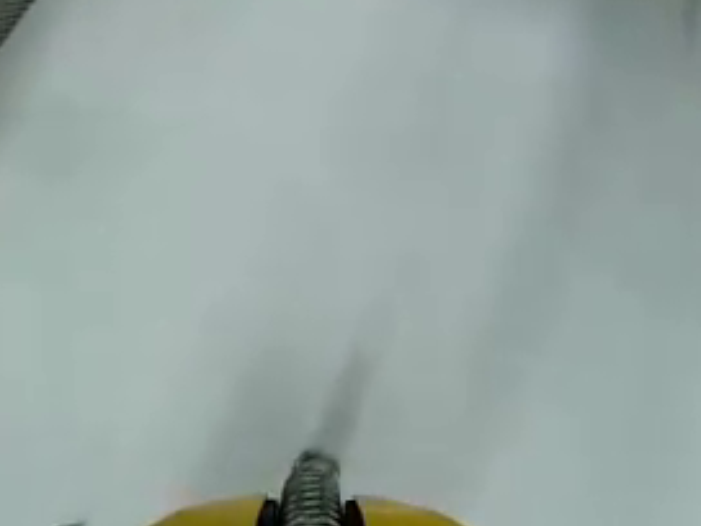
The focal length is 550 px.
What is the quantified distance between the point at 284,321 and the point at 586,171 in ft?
0.483

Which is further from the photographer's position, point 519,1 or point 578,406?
point 519,1

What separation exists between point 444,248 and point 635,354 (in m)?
0.095

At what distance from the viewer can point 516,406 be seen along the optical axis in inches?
7.85

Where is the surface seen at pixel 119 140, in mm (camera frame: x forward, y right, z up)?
(215, -98, 53)

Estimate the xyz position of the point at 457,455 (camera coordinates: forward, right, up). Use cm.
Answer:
(19.3, 4.1, -7.1)

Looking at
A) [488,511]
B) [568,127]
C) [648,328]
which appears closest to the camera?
[488,511]

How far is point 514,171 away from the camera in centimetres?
22.4

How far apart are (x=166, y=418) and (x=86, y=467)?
0.039 m

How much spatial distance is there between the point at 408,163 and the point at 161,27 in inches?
5.29

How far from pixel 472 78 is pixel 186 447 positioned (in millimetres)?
197

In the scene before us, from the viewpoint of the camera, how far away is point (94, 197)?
0.683 ft

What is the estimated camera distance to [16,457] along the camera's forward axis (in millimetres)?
178

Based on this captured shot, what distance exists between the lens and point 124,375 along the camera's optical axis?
191 millimetres

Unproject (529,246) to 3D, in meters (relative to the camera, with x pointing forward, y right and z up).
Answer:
(0.216, 0.074, 0.007)

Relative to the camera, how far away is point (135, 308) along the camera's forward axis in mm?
198

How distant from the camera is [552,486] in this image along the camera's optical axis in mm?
192

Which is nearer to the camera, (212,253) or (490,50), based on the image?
(212,253)

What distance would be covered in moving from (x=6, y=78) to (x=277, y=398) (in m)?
0.203

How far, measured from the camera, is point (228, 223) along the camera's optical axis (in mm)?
209

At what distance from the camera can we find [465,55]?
0.782 ft

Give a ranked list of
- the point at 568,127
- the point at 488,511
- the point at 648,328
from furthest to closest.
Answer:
the point at 568,127
the point at 648,328
the point at 488,511
